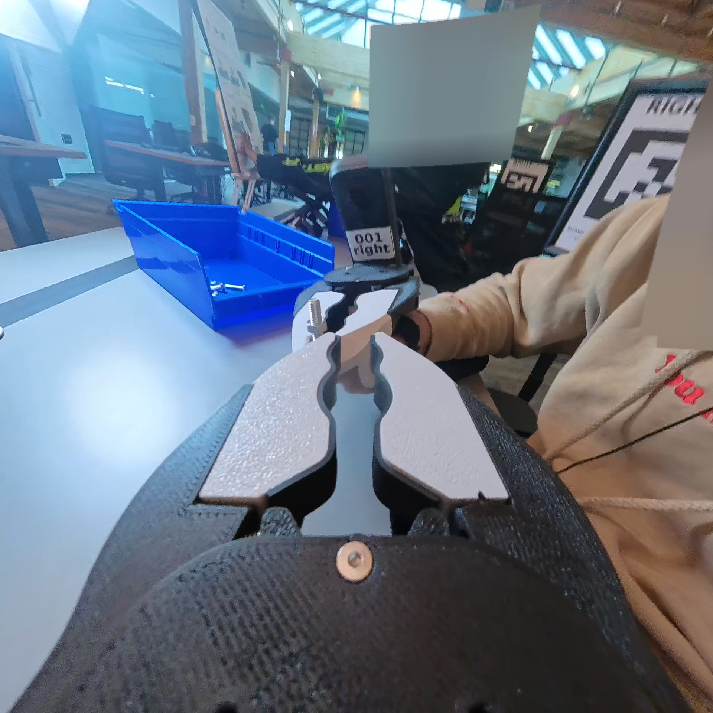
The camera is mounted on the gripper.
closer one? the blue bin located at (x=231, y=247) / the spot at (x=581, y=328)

The spot at (x=581, y=328)

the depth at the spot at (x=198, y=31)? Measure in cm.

391.3 cm

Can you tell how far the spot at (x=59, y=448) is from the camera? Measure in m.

0.223 m

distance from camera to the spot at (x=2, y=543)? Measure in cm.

16.9 cm

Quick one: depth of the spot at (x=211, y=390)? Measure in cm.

30.3 cm

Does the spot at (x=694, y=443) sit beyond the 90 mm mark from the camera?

Yes

